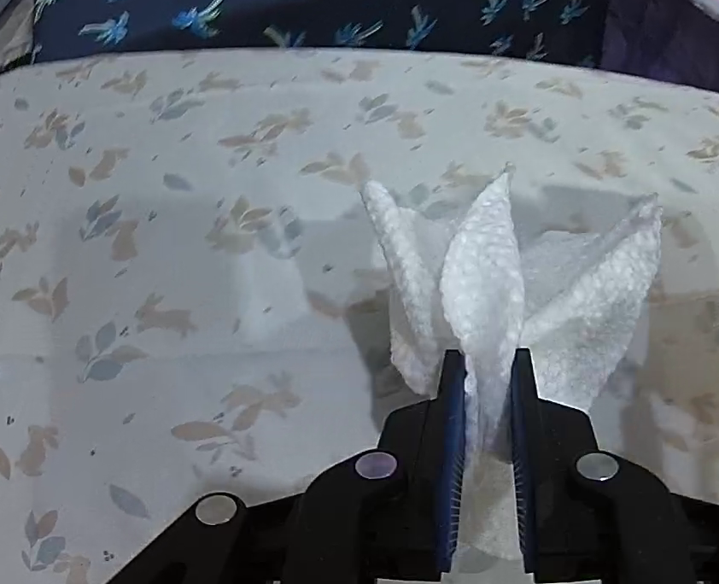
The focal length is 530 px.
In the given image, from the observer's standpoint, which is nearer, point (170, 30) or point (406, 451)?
point (406, 451)

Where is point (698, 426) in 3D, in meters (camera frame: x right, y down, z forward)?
(0.146, 0.065, 0.193)

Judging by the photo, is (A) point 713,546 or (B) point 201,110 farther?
(B) point 201,110

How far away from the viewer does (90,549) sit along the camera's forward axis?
16.5 cm

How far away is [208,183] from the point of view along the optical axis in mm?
256

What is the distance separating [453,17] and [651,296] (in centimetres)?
43.3

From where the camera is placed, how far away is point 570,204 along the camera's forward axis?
255mm

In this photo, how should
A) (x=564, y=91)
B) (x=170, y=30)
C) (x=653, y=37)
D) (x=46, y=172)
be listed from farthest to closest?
(x=653, y=37) → (x=170, y=30) → (x=564, y=91) → (x=46, y=172)

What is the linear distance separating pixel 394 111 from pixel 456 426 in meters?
0.23

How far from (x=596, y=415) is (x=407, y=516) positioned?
0.15m

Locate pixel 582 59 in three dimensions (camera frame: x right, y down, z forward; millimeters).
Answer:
(320, -344, 669)

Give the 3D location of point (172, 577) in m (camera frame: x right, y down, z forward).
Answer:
(-0.027, 0.038, 0.060)

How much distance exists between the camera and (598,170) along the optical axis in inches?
10.58

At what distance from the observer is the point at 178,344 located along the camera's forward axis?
0.694 ft

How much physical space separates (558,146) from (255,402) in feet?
0.70

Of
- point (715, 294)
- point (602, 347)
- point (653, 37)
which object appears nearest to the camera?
point (602, 347)

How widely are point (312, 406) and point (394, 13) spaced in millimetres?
429

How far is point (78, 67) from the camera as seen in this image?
0.31m

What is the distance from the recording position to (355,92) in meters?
0.29

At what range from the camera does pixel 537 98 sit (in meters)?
0.30

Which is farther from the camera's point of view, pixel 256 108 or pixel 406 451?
pixel 256 108

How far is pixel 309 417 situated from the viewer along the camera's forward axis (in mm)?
199

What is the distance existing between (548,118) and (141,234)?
0.24 metres
